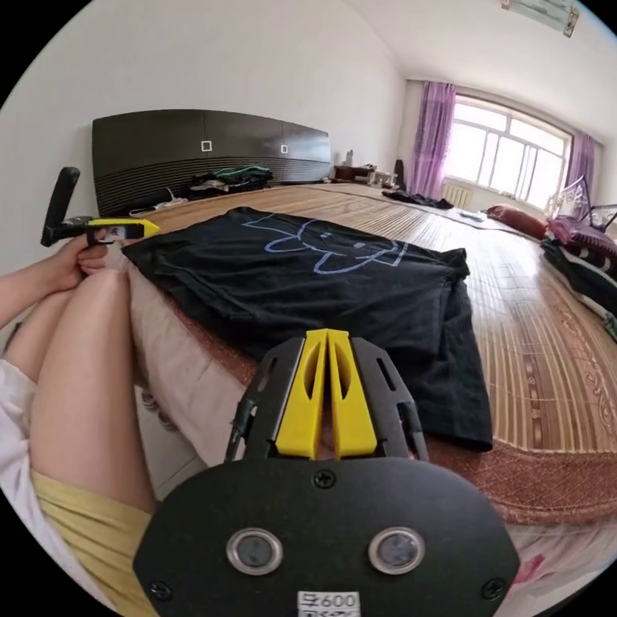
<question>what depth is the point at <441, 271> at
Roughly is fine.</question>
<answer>41 centimeters</answer>
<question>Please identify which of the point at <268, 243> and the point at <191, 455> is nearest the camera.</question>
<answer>the point at <268, 243></answer>
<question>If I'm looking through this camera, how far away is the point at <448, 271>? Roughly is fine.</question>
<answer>41 centimeters</answer>
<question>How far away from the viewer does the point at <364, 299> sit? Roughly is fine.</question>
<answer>34 centimeters</answer>
